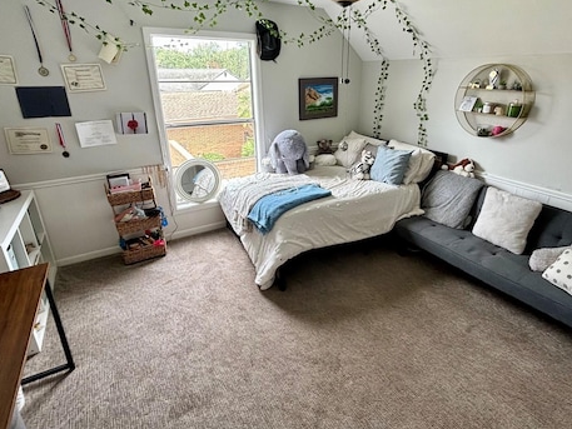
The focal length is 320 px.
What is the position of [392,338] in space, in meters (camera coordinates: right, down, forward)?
(0.69, 0.78, 2.09)

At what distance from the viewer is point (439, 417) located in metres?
1.62

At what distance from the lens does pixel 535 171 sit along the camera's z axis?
2.44m

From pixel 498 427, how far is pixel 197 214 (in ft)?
9.53

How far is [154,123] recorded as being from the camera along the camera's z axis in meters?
2.99

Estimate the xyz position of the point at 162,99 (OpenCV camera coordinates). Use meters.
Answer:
(-1.12, -1.08, 3.02)

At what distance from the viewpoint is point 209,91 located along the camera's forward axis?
3.21 meters

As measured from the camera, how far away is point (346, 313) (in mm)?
2321

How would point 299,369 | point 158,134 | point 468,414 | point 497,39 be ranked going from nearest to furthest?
point 468,414
point 299,369
point 497,39
point 158,134

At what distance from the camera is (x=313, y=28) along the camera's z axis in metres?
3.35

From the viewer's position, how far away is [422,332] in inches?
83.5

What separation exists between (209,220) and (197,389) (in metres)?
1.94

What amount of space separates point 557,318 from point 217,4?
3.52 metres

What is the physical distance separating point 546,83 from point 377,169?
147cm

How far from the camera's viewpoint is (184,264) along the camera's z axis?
9.81ft

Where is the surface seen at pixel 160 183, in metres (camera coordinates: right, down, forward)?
(-1.18, -0.32, 3.21)

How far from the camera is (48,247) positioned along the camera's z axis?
2.91 metres

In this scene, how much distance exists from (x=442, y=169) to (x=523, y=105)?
869 mm

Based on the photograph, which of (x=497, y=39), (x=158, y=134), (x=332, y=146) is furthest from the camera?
(x=332, y=146)

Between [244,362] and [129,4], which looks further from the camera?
[129,4]

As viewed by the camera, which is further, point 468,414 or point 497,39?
point 497,39

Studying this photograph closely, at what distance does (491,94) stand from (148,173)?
10.3ft

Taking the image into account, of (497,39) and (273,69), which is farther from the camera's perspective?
(273,69)
